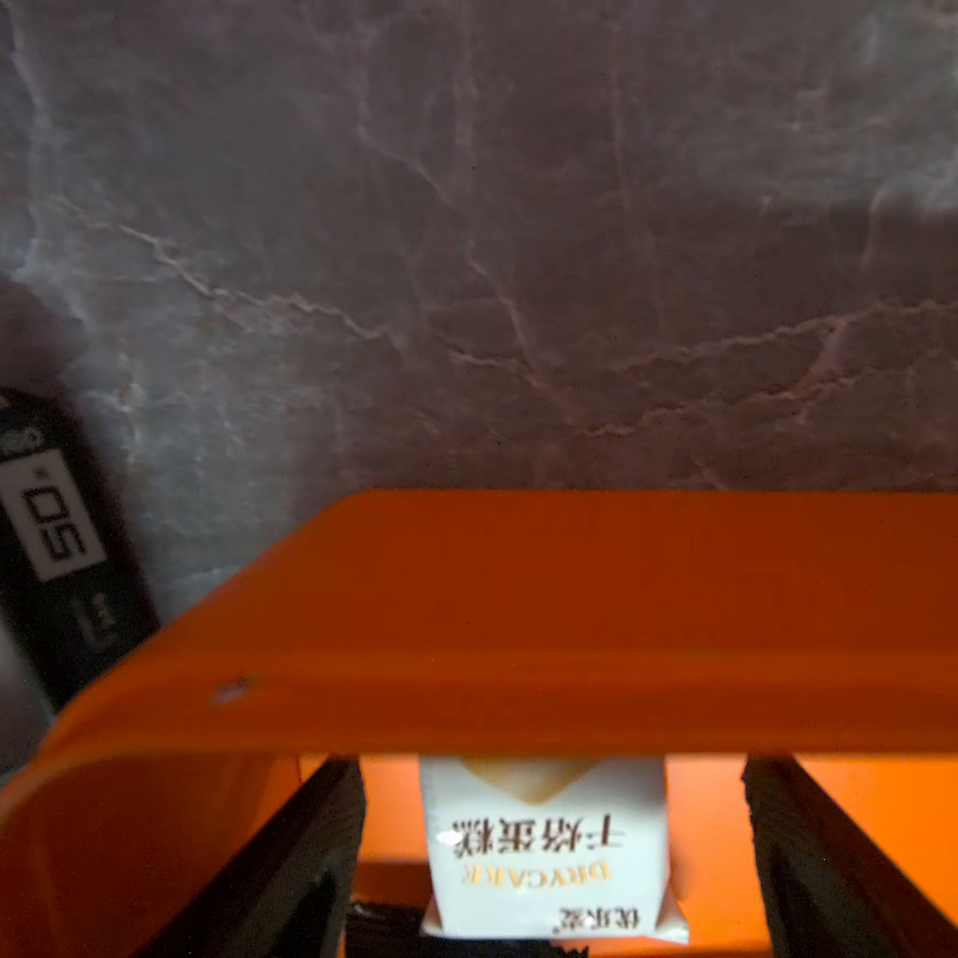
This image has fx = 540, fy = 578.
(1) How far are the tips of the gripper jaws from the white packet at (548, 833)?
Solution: 0.3 in from the fingertips.
